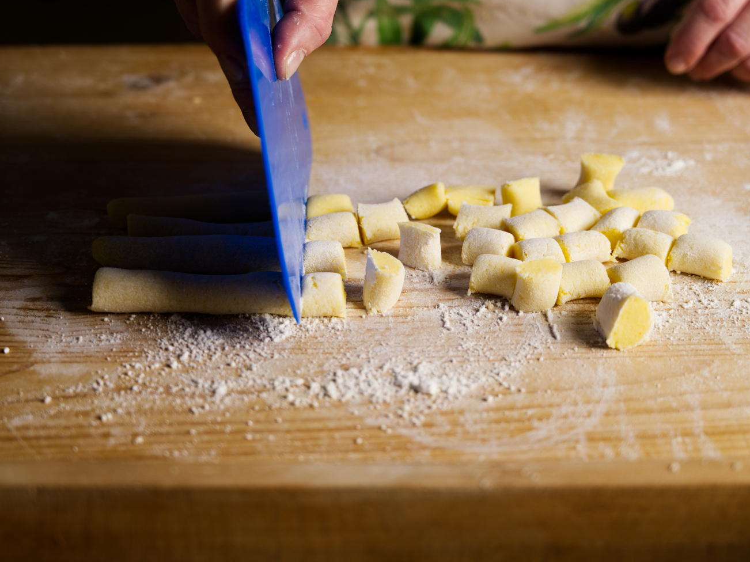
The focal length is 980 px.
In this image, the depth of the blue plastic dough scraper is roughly 43.2 cm.
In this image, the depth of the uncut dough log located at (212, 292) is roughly 44.1 cm.
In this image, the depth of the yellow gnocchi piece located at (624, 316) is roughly 42.1 cm.
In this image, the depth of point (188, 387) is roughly 40.9 cm.
